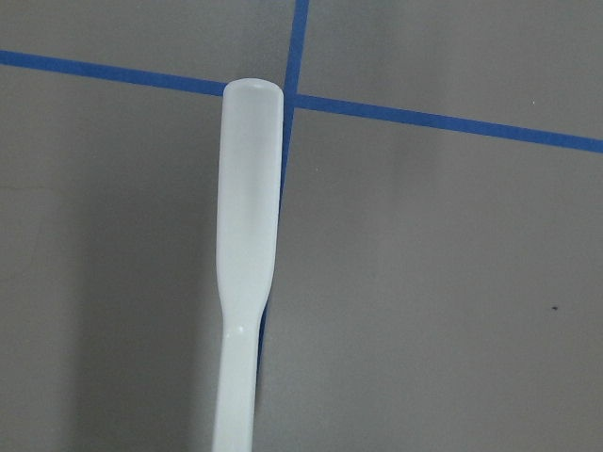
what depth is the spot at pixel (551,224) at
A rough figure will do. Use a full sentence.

In camera coordinates, the spot at pixel (551,224) has a depth of 34 centimeters.

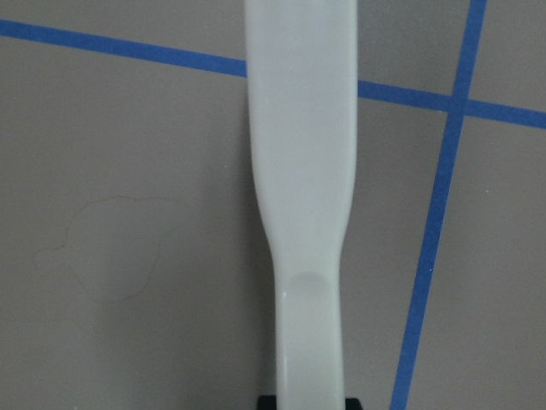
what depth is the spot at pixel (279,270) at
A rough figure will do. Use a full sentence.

In camera coordinates, the spot at pixel (279,270) has a depth of 12 centimeters.

